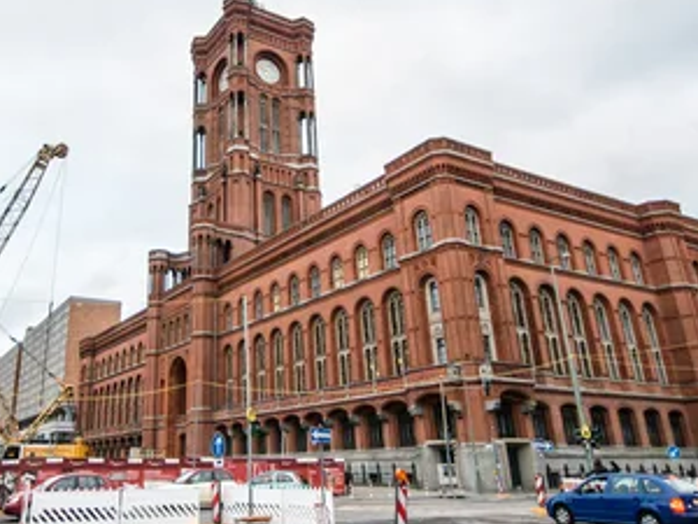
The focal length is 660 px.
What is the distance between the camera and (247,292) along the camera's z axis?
5535cm

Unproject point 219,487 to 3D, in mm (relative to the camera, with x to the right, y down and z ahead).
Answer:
(-3612, 6129, 18274)

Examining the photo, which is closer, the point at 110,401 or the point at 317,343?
the point at 317,343

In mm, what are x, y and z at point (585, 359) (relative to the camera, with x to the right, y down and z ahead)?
(13964, 5775, 43898)

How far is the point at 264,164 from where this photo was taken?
65493 millimetres

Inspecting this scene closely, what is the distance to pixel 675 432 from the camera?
47.7 m

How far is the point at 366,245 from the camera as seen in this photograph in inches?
1755

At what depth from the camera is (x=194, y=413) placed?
184ft

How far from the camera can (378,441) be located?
42529 mm

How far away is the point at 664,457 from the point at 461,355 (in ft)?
57.9

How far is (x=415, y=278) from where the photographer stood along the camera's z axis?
39325 millimetres

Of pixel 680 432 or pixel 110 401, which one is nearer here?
pixel 680 432

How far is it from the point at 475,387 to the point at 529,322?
7831 millimetres

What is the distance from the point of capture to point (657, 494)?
16.9m

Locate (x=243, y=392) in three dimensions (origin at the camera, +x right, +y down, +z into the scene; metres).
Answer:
(-8.92, 10.61, 54.60)

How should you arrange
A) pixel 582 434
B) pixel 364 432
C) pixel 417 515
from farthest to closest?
pixel 364 432 > pixel 582 434 > pixel 417 515

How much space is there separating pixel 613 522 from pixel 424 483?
20.3m

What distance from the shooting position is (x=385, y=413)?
1611 inches

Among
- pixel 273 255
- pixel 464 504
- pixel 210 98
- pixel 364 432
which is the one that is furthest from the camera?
pixel 210 98

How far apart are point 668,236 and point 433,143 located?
21.5m

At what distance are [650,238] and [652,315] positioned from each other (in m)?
5.56

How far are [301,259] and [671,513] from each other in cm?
3555

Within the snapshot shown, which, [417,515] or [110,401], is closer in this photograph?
[417,515]
